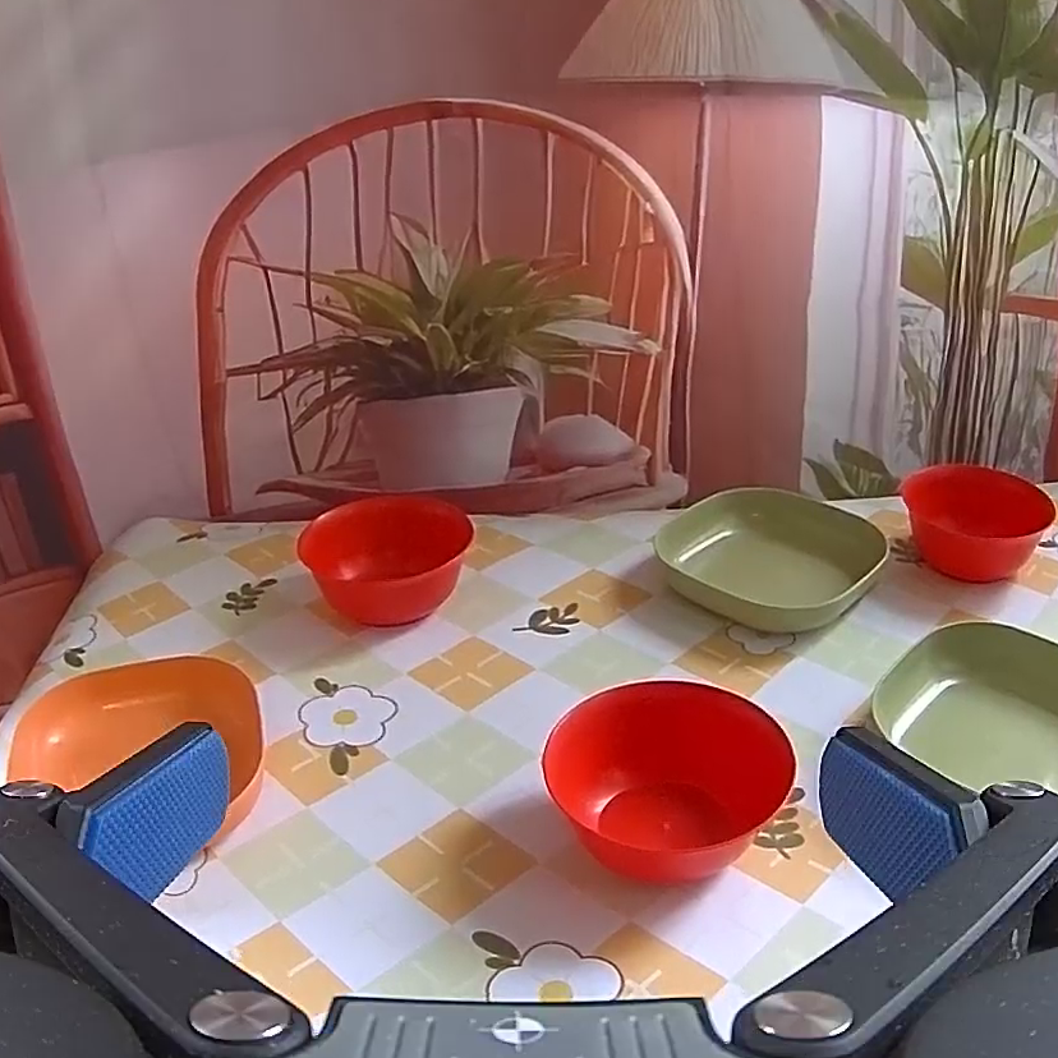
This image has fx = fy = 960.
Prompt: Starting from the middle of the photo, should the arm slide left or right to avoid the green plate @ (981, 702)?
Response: Left

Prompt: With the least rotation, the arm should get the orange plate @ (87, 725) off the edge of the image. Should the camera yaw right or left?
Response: Right

